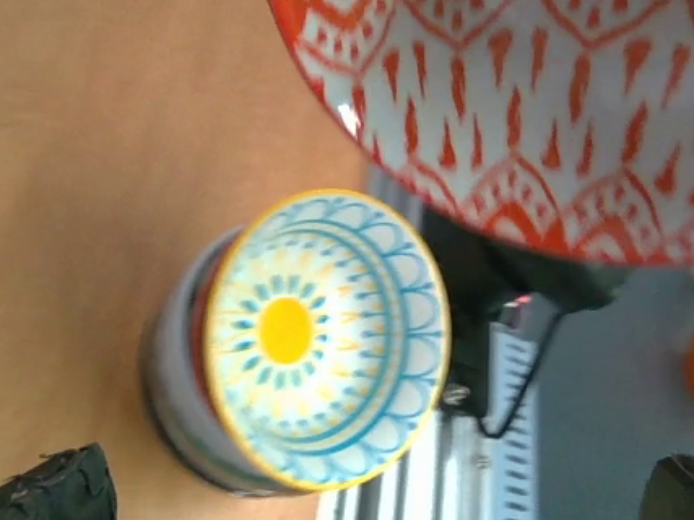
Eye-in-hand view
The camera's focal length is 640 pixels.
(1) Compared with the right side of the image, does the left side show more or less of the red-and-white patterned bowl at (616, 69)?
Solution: less
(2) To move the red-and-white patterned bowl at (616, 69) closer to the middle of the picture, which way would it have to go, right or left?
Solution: left
